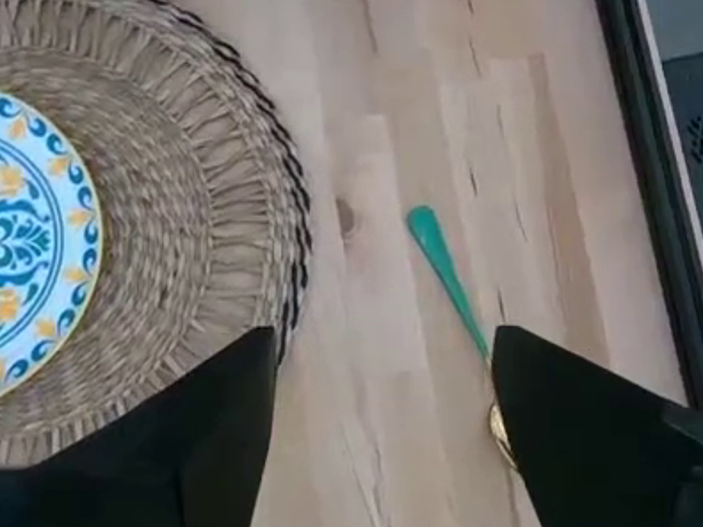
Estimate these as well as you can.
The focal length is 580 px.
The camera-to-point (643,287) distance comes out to 42.7 centimetres.
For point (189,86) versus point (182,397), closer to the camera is point (182,397).
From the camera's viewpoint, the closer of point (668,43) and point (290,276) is point (290,276).
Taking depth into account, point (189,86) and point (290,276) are 14.9 centimetres apart.
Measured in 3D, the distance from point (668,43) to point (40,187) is 140.0 centimetres.
